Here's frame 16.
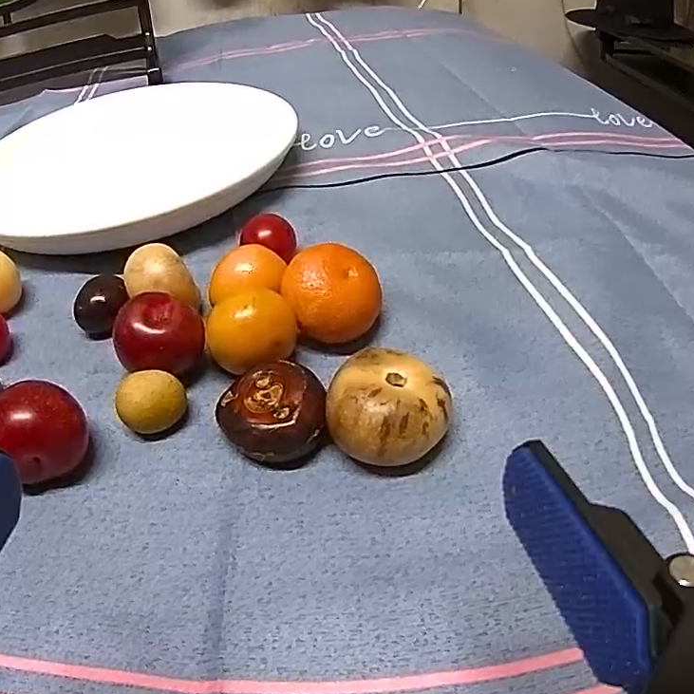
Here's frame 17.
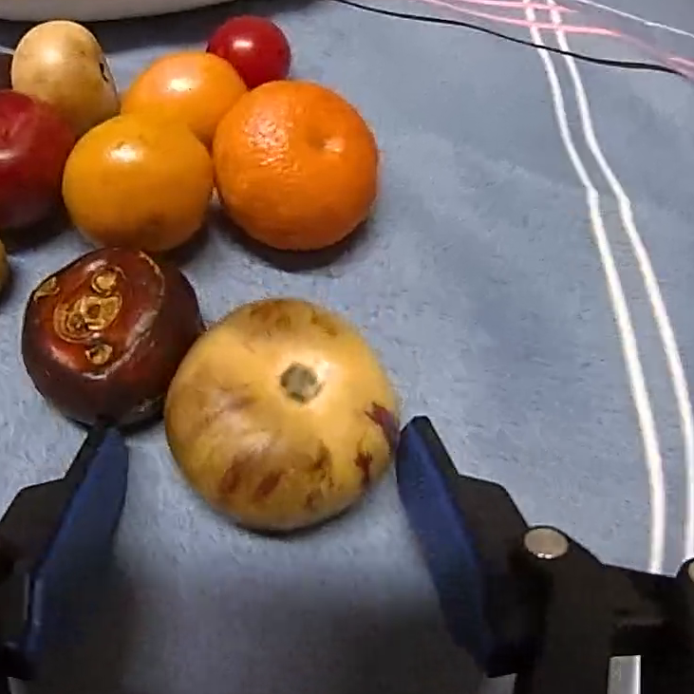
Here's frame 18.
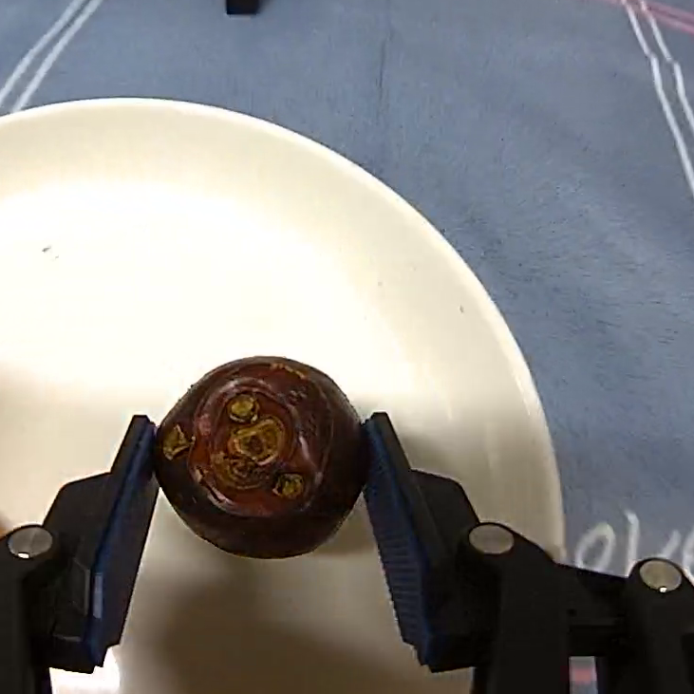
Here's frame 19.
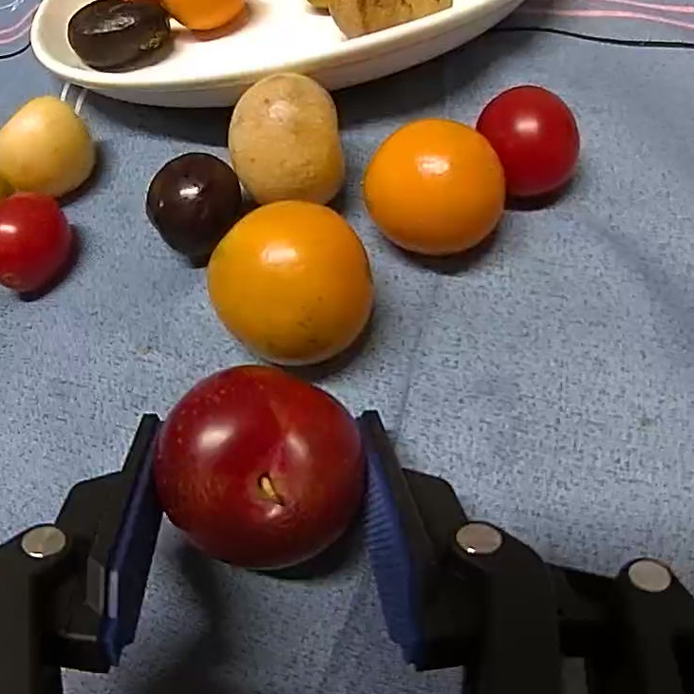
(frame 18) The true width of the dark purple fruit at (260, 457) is 1.6 in.
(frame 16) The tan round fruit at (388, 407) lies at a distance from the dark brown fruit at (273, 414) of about 1.7 in.
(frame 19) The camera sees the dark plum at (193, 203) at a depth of 6.2 in.
